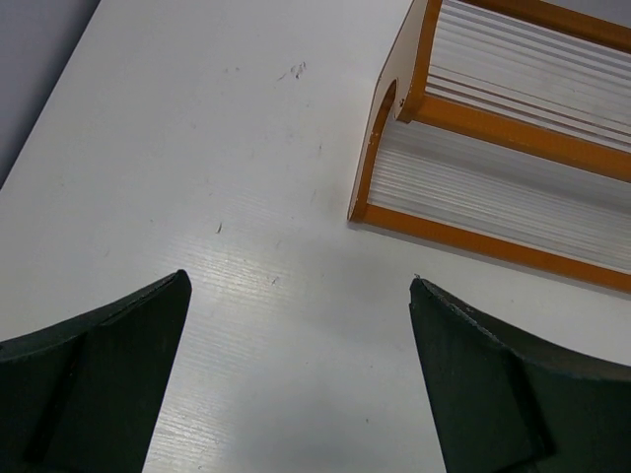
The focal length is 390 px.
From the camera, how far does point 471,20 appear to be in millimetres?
332

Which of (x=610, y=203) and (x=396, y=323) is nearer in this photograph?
(x=396, y=323)

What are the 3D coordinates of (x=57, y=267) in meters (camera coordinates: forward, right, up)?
(0.373, -0.250, -0.028)

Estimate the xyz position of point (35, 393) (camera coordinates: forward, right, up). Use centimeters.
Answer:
(7.0, -5.1, -2.8)

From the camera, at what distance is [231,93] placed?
44.4 cm

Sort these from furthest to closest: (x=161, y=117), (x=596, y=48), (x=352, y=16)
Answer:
(x=352, y=16) → (x=161, y=117) → (x=596, y=48)

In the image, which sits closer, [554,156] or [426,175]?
[554,156]

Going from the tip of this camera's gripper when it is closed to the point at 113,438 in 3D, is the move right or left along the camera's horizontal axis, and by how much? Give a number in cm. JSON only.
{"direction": "left", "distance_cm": 4.5}

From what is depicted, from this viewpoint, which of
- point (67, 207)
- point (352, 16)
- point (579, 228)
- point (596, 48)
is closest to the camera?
point (596, 48)

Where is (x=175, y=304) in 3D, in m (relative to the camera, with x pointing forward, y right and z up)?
(0.136, -0.049, -0.023)

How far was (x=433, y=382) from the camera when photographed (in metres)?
0.121

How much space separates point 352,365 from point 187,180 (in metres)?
0.257

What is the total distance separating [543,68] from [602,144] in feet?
0.274

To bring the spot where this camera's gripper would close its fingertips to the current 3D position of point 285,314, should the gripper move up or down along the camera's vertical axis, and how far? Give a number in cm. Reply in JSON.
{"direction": "down", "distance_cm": 5.9}

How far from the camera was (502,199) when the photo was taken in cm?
45.2

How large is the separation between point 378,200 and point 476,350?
1.152ft

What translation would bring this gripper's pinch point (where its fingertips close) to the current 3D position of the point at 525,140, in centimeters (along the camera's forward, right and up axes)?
(13.6, 16.4, 9.1)

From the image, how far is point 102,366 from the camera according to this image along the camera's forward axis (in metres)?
0.091

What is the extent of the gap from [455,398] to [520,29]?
13.83 inches

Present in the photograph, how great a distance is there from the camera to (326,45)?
47.6cm

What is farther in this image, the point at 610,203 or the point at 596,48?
the point at 610,203

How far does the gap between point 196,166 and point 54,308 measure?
0.643ft

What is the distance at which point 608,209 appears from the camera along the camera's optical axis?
0.467 meters

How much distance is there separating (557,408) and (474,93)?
0.482 m

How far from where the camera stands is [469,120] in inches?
11.17

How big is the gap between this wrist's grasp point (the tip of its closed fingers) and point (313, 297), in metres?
0.252

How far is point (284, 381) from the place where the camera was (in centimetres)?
37.4
